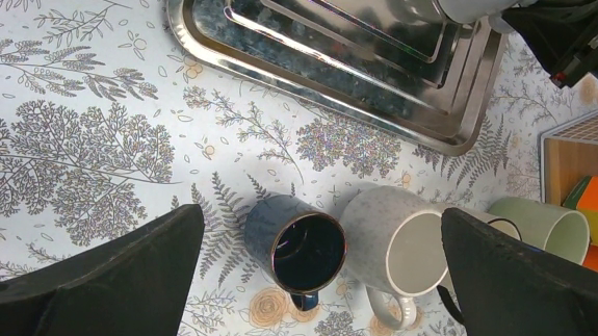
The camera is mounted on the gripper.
- If the goal is to get the cream mug near [391, 227] farther from the photo's vertical midline, should I tap its right or left side?
= left
- If the goal is to get the cream mug near [391, 227] nearer the photo's vertical midline, should I tap its left or right side?
= right
